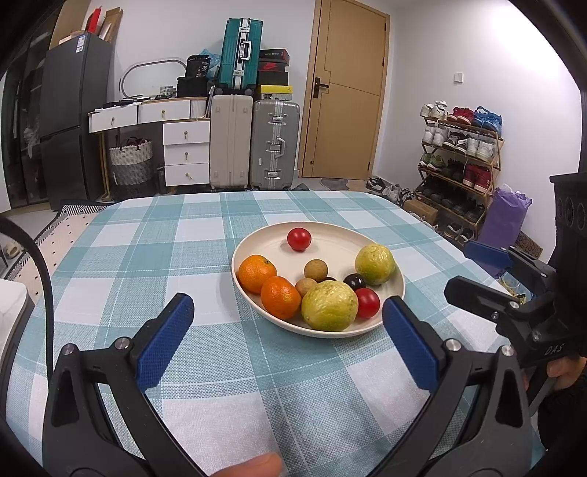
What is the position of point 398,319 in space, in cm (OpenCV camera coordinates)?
(4.5, 3.6, 7.8)

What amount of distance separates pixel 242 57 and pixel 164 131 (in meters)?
0.910

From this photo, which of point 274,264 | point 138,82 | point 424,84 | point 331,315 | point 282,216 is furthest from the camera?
point 424,84

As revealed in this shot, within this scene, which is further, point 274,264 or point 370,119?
point 370,119

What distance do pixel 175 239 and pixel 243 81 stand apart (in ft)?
5.832

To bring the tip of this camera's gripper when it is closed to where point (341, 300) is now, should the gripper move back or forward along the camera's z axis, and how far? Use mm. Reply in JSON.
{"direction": "forward", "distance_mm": 66}

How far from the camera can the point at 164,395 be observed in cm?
13.5

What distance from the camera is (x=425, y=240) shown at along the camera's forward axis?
45.1cm

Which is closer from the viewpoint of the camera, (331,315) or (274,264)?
(331,315)

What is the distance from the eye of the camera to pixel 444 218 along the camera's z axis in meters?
1.694

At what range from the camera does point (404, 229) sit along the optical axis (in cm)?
49.3

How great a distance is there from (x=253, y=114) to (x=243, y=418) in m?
1.894

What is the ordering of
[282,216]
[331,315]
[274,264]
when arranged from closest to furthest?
1. [331,315]
2. [274,264]
3. [282,216]

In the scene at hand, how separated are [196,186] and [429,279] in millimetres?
1970

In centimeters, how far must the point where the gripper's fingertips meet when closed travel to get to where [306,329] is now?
8.6

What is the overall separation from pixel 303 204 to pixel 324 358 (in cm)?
40.4

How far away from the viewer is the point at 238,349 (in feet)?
0.647

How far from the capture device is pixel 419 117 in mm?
1985

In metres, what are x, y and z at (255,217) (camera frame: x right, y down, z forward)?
(-0.065, -0.026, 0.460)

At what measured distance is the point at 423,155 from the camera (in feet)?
5.908

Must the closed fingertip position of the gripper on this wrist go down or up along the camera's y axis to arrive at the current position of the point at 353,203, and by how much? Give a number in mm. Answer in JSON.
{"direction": "up", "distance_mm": 106}

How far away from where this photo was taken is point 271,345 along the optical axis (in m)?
0.206

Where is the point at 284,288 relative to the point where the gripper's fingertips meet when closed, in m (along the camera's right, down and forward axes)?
(-0.003, 0.024, 0.088)

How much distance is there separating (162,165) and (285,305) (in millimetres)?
2043

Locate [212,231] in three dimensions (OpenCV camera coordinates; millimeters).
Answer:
(-136, 2, 393)

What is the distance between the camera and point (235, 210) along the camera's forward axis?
1.566ft

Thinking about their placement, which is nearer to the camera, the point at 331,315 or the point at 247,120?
the point at 331,315
